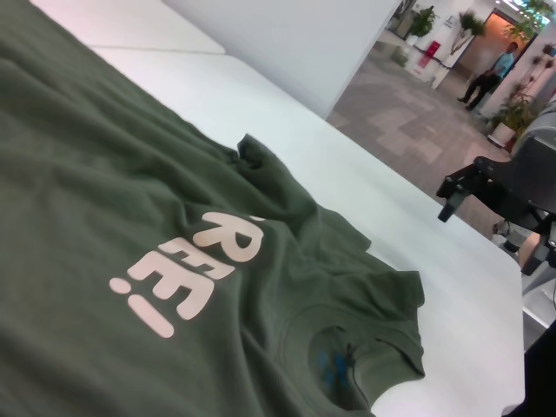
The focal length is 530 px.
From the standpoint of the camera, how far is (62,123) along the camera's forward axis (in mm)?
428

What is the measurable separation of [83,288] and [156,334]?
0.049m

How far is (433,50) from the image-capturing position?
6.760 m

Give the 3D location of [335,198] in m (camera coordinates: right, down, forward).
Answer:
(0.076, -0.016, 0.636)

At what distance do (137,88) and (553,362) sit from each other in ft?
2.445

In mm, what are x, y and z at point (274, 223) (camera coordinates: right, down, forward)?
(1, 9, 410)

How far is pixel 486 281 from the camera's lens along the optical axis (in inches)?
26.61

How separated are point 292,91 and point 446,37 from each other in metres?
6.422

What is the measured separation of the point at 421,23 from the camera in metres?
6.739

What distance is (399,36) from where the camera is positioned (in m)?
6.887

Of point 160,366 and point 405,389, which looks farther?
point 405,389

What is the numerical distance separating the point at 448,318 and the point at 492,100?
6776 mm

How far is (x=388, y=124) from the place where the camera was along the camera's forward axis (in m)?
4.432

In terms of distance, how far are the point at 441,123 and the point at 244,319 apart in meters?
5.767

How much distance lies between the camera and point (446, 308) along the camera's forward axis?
54.7cm

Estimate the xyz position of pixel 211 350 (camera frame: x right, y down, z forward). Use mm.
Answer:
(-36, 83, 317)

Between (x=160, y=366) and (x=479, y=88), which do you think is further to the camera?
(x=479, y=88)

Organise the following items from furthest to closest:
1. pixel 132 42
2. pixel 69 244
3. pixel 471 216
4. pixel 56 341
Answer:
pixel 471 216
pixel 132 42
pixel 69 244
pixel 56 341

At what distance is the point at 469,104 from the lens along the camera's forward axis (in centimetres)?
684.4

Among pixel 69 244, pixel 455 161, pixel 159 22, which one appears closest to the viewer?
pixel 69 244

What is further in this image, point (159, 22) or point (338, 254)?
point (159, 22)

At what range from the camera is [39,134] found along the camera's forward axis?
40.8 cm

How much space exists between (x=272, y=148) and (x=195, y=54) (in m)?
0.253
